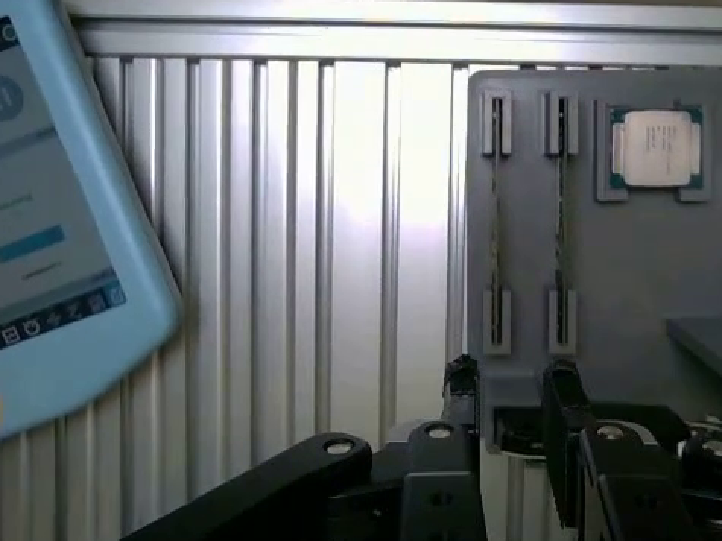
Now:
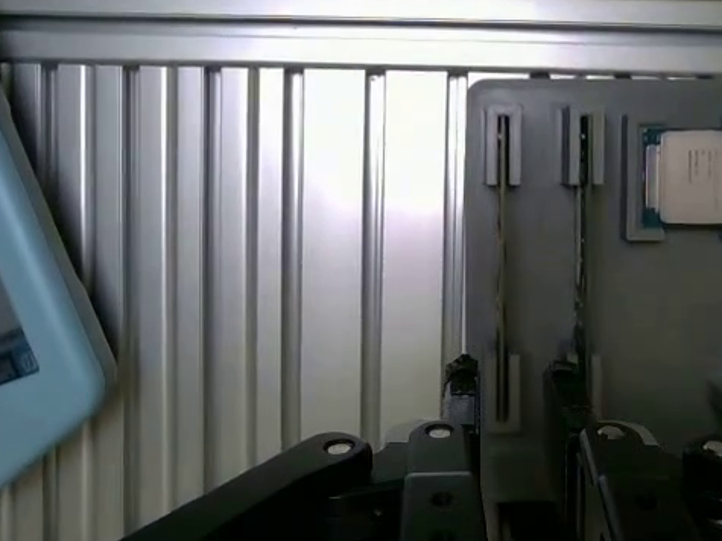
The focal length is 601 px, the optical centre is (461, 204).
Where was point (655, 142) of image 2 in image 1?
[620, 120]
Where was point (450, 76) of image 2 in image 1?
[454, 68]
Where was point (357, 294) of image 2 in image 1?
[378, 245]
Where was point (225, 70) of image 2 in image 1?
[270, 63]
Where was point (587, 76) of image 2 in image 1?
[566, 67]
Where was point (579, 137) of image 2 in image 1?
[558, 116]
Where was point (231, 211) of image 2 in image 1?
[275, 178]
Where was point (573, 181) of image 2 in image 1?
[554, 151]
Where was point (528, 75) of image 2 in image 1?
[518, 66]
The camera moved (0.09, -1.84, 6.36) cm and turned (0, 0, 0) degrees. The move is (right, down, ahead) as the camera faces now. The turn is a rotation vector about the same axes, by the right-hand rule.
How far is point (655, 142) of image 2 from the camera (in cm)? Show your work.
Match in image 1: (620, 120)
Lens distortion: small
Corrected for the turn = (620, 120) rotated by (0, 0, 0) degrees = (620, 120)
Shift in x = 620 − 655 = -35 px
Pixels from centre = 620 − 461 = 159 px
Depth = (focal length × move right − pixels from centre × move ahead) / shift = (601 × 0.09 − 159 × 6.36) / (-35) = (54.09 − 1011.24) / (-35) = -957.15 / (-35) = 27.3 cm
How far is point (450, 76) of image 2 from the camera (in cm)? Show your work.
Match in image 1: (454, 68)
Lens distortion: small
Corrected for the turn = (454, 68) rotated by (0, 0, 0) degrees = (454, 68)
Shift in y = 68 − 76 = -8 px, too small to triangulate
Depth ≈ 28.7 cm
